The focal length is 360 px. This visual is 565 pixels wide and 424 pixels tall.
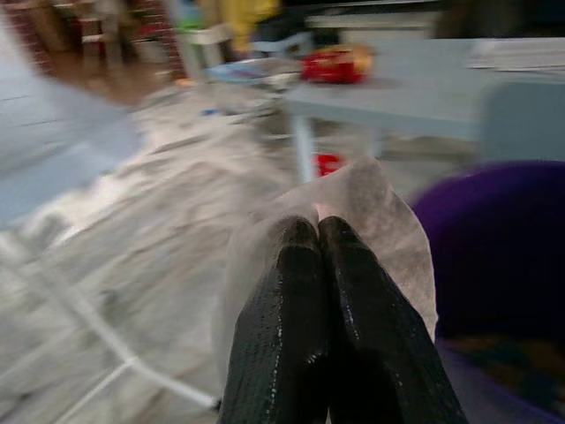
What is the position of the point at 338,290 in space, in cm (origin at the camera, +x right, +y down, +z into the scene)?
(1.0, 1.5, 6.4)

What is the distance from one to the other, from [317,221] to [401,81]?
95.0 cm

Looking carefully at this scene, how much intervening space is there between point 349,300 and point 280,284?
12 mm

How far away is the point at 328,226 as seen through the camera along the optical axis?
88 mm

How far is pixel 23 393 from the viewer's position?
0.973m

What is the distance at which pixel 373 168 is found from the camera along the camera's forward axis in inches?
4.36

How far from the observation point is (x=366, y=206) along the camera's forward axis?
108 millimetres

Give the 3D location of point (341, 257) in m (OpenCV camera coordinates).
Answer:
(0.012, 0.010, 0.072)

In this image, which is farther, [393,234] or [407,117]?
[407,117]

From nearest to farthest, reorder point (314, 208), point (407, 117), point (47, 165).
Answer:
point (314, 208) < point (47, 165) < point (407, 117)

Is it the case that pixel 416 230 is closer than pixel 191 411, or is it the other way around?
pixel 416 230

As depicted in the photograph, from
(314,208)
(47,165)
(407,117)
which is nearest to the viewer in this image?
(314,208)

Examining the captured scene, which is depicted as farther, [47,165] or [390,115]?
[390,115]

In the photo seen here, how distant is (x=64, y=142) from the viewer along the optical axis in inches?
14.45

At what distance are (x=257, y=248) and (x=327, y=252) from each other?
0.100ft

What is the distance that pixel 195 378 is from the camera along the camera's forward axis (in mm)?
922

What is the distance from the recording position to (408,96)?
86.8cm

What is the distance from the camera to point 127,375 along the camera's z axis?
0.962 meters

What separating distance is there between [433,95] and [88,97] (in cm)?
73.2

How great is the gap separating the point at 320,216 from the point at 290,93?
3.199 feet

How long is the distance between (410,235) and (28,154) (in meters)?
0.402

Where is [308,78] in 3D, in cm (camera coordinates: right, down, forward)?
(7.4, -36.5, 100.8)

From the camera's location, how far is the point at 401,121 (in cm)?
82.1
